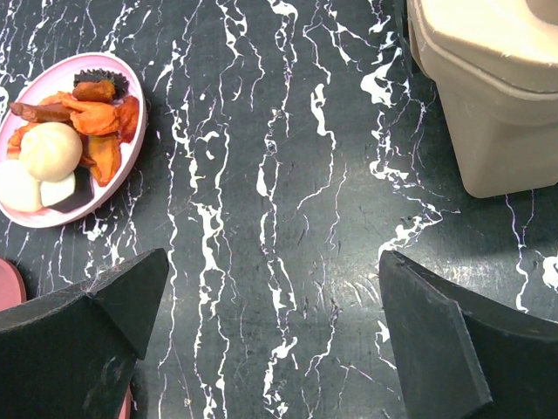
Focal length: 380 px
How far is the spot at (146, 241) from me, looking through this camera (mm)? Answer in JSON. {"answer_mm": 358}
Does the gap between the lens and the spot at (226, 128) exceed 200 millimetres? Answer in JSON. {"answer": true}
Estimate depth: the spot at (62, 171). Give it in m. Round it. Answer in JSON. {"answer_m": 0.36}
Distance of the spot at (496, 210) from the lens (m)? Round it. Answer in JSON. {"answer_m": 0.26}
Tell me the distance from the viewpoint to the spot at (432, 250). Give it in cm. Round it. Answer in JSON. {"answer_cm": 27}
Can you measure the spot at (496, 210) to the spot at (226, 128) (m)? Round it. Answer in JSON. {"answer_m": 0.24}
